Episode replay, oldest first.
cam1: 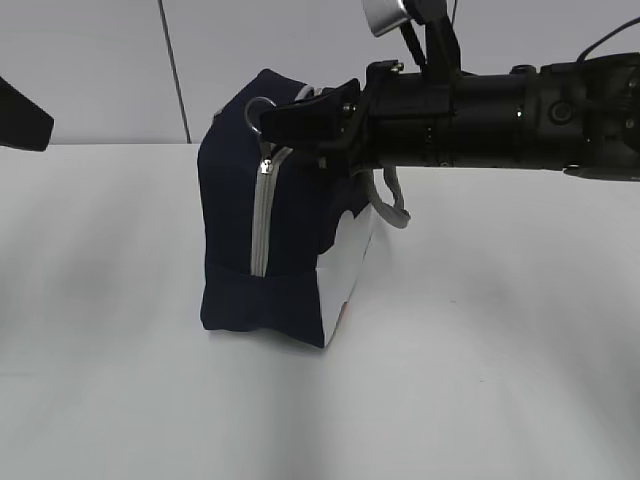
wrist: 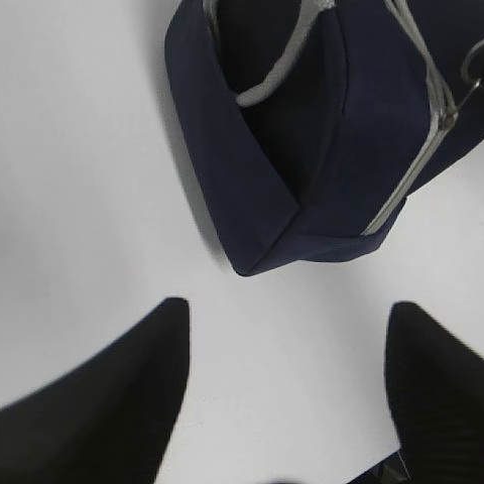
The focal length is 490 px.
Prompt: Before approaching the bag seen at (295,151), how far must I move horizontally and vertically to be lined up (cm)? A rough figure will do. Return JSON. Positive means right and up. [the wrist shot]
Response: {"right_cm": 0, "up_cm": 1}

